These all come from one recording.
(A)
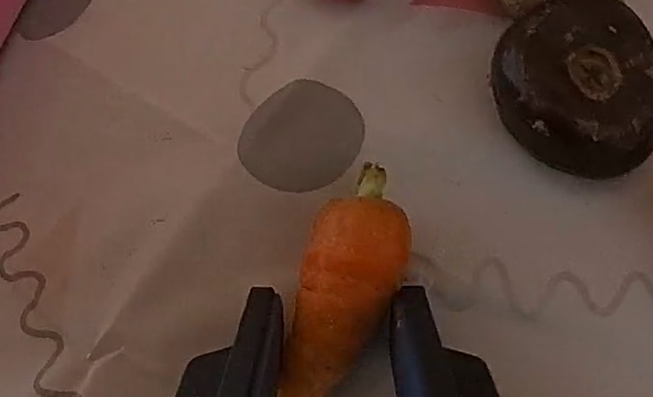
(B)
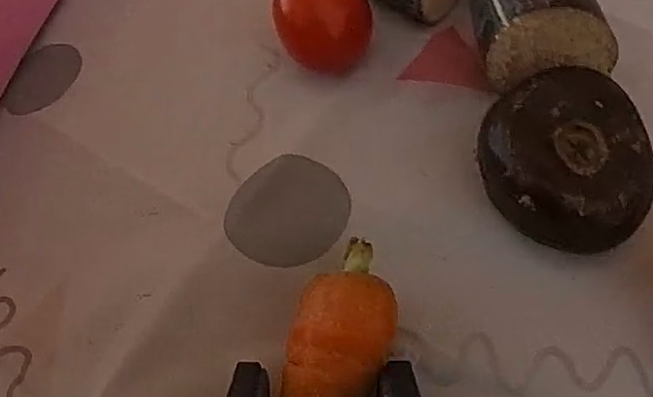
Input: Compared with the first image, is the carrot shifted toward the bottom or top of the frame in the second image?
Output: bottom
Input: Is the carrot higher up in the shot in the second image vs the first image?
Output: no
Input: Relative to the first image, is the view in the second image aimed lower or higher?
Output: higher
